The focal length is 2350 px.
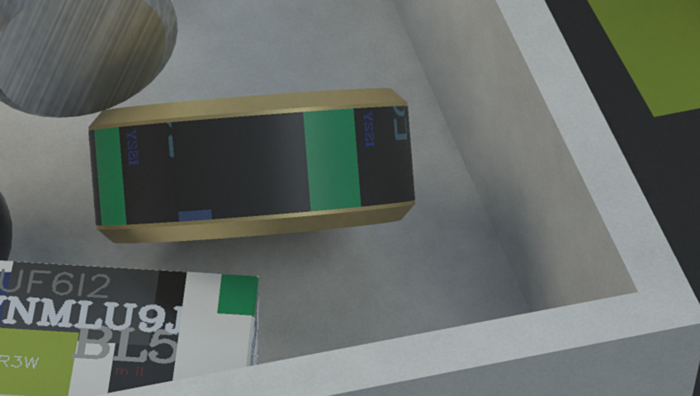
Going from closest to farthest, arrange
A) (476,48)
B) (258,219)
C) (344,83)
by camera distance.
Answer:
(258,219)
(476,48)
(344,83)

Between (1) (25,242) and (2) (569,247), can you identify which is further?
(1) (25,242)

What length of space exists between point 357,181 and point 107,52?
0.073 metres

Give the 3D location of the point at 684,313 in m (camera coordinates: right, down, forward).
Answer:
(0.078, 0.027, 0.551)

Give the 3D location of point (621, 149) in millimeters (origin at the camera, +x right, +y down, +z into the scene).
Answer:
(81, -14, 697)

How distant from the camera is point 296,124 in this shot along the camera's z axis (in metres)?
0.586

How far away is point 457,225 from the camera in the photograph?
2.193 feet

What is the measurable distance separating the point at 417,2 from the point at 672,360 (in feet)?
0.615

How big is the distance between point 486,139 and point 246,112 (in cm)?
9.9

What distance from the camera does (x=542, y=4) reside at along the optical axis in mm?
627

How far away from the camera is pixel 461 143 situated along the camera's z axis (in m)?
0.685

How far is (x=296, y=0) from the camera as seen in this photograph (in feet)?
2.409

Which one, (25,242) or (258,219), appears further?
(25,242)

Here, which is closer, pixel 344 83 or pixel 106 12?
pixel 106 12

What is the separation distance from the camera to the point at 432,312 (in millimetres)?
645

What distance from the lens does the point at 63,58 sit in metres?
0.602

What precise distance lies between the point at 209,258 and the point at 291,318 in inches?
1.26

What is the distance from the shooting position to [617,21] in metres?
0.737

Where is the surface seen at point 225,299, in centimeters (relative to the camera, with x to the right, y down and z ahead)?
(-3.1, 2.6, 59.6)

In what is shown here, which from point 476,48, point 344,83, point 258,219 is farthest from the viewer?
point 344,83

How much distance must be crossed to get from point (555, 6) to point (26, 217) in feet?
0.610

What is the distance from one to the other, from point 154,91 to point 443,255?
0.106 meters

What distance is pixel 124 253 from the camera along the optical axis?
0.656 metres
